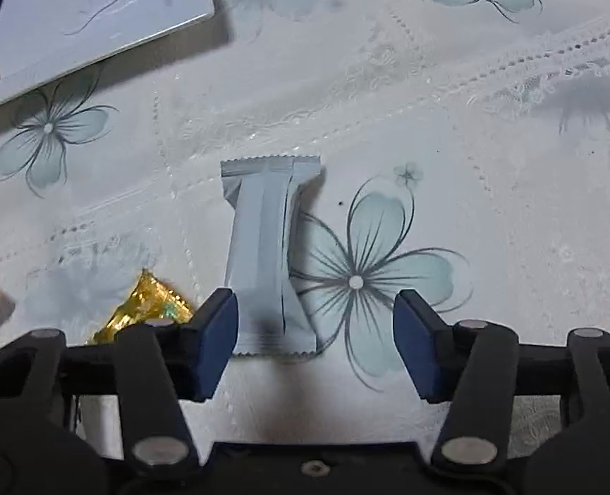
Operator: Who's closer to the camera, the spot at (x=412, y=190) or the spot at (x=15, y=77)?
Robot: the spot at (x=412, y=190)
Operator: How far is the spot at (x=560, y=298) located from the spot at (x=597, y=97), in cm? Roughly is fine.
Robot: 10 centimeters
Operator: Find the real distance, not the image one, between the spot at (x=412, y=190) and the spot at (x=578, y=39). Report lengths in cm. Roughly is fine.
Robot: 12 centimeters
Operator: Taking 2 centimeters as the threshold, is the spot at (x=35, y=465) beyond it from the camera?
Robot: yep
